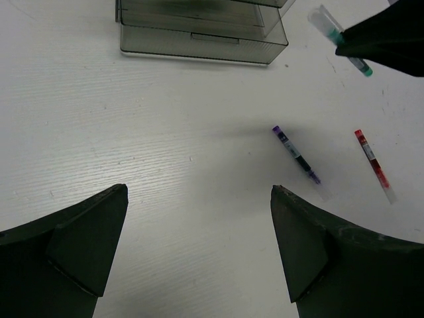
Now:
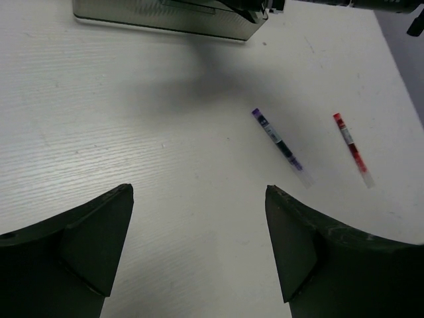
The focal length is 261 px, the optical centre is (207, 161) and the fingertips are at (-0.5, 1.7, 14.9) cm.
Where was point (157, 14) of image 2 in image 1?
[188, 45]
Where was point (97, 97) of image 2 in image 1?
[136, 117]
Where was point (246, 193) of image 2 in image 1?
[265, 203]
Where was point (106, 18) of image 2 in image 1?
[147, 50]
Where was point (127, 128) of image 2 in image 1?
[160, 143]
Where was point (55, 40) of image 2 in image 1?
[105, 71]
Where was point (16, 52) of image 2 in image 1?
[76, 81]
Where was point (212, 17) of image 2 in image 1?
[236, 46]
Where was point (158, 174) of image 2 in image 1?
[185, 183]
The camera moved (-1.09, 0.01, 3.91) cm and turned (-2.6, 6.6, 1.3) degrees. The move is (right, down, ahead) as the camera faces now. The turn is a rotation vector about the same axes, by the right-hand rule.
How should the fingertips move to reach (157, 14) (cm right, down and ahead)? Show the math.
Same point in image 1: (188, 45)
Lens distortion: small, but the point shifts too little to triangulate reliably
Depth ~ 30.8 cm
Right of the camera ~ -5.9 cm
Down from the camera ~ -17.6 cm
From the fingertips = (right, down, depth) - fingertips = (-5.9, -17.6, 30.8) - (-0.5, 1.7, 14.9) = (-5.4, -19.3, 15.9) cm
If I closed now, would that point be between the fingertips? no
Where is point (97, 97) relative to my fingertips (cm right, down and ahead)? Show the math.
Same point in image 1: (136, 117)
Lens distortion: small
Corrected for the turn = (136, 117) rotated by (2.6, -6.6, -1.3) degrees = (101, 105)
Shift in y = 105 - 97 = 8 px, too small to triangulate
Depth ~ 28.2 cm
Right of the camera = (x - centre x) * depth / focal length = (97 - 207) * 28.2 / 261 = -11.9 cm
Down from the camera = (y - centre y) * depth / focal length = (97 - 161) * 28.2 / 261 = -6.9 cm
From the fingertips = (right, down, depth) - fingertips = (-11.9, -6.9, 28.2) - (-0.5, 1.7, 14.9) = (-11.4, -8.6, 13.3) cm
If I closed now, would that point be between the fingertips? no
